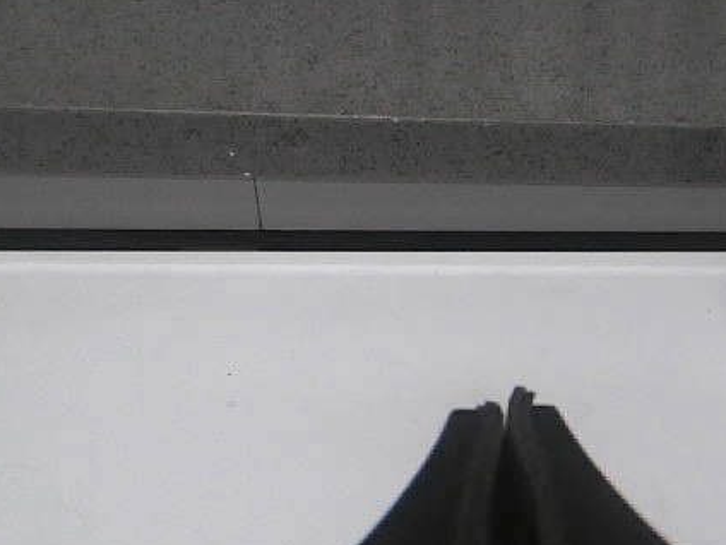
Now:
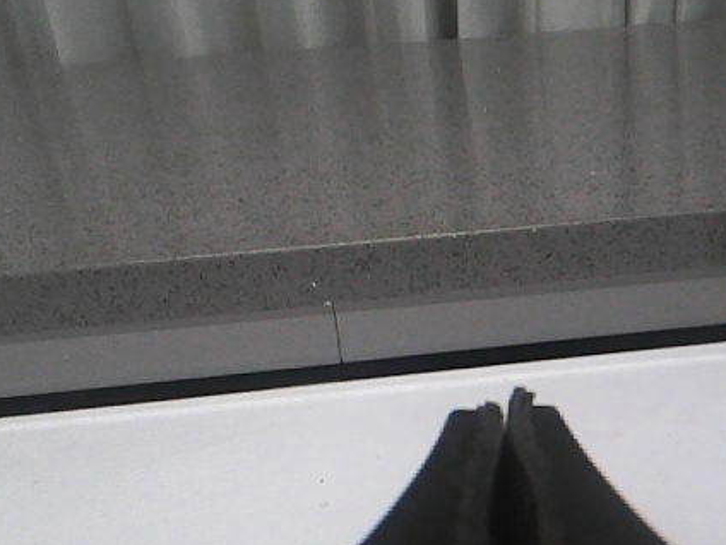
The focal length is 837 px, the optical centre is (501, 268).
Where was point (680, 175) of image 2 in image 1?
[654, 68]
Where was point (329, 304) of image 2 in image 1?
[248, 175]
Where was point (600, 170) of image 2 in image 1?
[567, 46]
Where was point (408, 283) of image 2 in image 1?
[339, 163]
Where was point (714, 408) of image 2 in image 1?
[648, 334]
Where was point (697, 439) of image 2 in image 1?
[625, 369]
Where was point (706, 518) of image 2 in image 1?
[622, 462]
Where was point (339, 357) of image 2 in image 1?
[256, 225]
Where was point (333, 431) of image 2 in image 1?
[246, 315]
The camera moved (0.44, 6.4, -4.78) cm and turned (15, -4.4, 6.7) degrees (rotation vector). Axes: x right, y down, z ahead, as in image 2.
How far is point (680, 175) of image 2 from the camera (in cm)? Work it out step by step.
In image 1: (654, 68)
Lens distortion: small
Corrected for the turn = (654, 68) rotated by (-15, 4.4, -6.7) degrees = (705, 269)
Shift in y = 269 - 175 = 94 px
Pixels from centre = 269 - 268 = 1 px
Depth = (focal length · move down - pixels from centre · move ahead) / shift = (837 · 6.4 - 1 · (-4.78)) / 94 = (5356.8 - (-4.78)) / 94 = 5361.58 / 94 = 57.0 cm
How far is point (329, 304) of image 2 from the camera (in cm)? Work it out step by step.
In image 1: (248, 175)
Lens distortion: small
Corrected for the turn = (248, 175) rotated by (-15, 4.4, -6.7) degrees = (319, 421)
Shift in y = 421 - 304 = 117 px
Pixels from centre = 421 - 268 = 153 px
Depth = (focal length · move down - pixels from centre · move ahead) / shift = (837 · 6.4 - 153 · (-4.78)) / 117 = (5356.8 - (-731.34)) / 117 = 6088.14 / 117 = 52.0 cm
